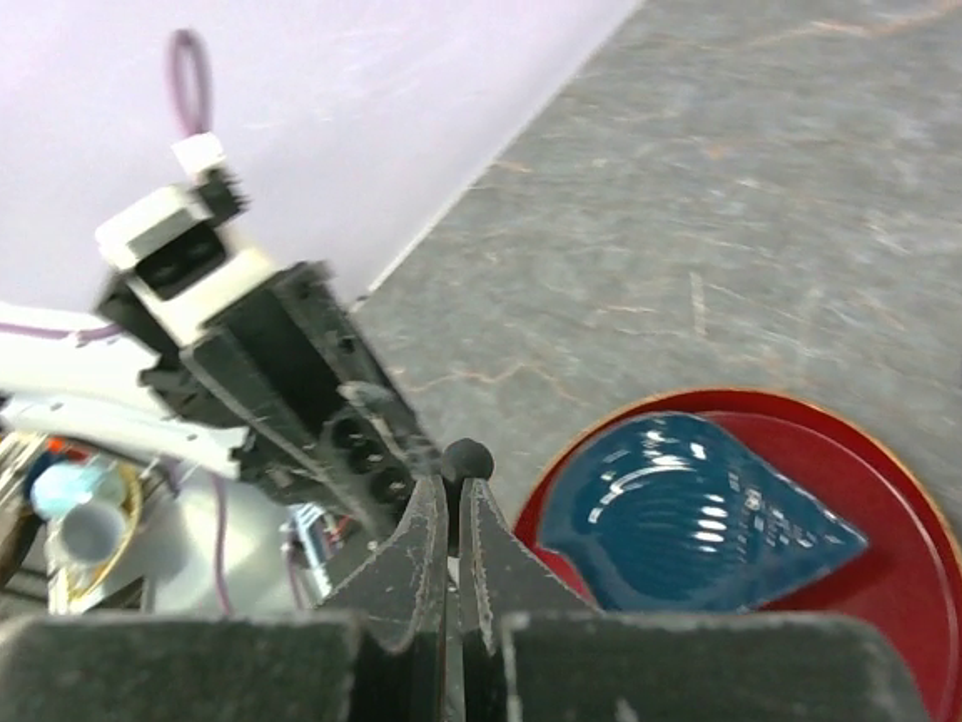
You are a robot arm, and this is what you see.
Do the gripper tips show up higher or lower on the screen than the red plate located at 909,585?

higher

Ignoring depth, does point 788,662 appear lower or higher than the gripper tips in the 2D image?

lower

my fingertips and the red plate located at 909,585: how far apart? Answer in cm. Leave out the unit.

35.2

